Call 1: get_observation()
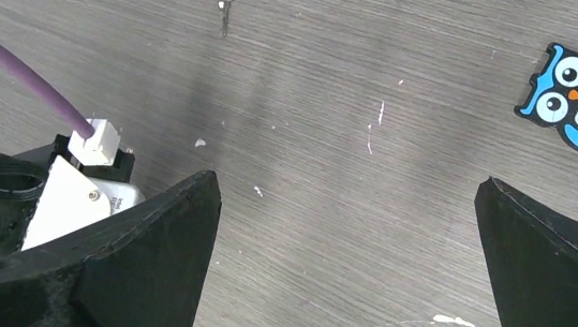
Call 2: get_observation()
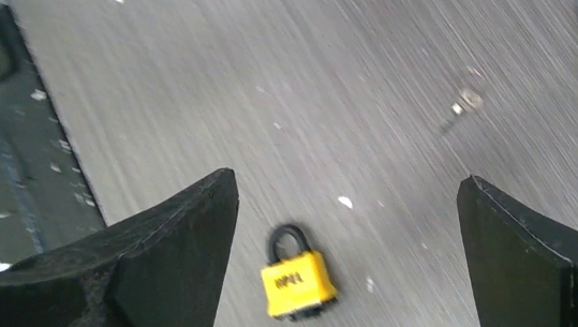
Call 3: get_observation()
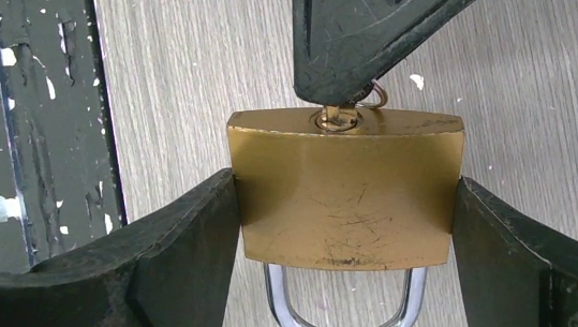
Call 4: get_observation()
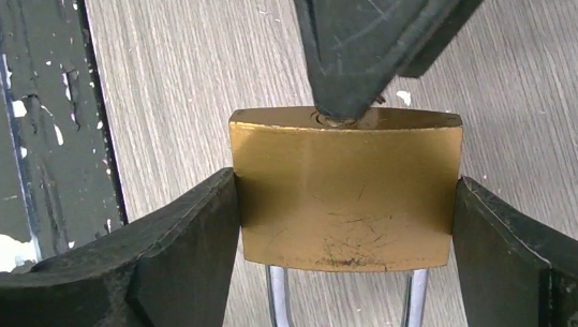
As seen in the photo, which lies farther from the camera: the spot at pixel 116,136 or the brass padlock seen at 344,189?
the spot at pixel 116,136
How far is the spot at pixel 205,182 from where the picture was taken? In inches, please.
5.4 inches
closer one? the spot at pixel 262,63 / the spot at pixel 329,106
the spot at pixel 329,106
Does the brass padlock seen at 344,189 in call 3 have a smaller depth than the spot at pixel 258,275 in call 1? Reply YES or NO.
YES
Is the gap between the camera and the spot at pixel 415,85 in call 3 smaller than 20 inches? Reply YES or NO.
YES
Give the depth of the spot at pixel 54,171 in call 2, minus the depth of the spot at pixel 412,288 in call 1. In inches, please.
5.1 inches
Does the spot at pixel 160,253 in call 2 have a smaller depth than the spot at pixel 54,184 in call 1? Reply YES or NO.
YES
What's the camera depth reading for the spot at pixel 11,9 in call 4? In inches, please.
13.2 inches
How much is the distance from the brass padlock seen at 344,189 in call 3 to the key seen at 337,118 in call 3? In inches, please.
0.8 inches
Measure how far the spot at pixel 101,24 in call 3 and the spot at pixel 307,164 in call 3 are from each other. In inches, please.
9.0 inches
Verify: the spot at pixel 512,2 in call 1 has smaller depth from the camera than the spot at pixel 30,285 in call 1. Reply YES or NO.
NO
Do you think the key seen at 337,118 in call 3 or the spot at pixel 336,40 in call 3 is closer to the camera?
the spot at pixel 336,40 in call 3
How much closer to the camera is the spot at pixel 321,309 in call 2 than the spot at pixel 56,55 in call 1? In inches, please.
4.0 inches
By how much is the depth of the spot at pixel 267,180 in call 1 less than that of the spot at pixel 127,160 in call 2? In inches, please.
2.4 inches
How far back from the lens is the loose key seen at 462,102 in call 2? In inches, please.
13.2 inches
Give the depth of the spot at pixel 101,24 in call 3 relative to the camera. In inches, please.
11.9 inches
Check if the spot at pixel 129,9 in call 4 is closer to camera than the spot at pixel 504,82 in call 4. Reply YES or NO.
NO
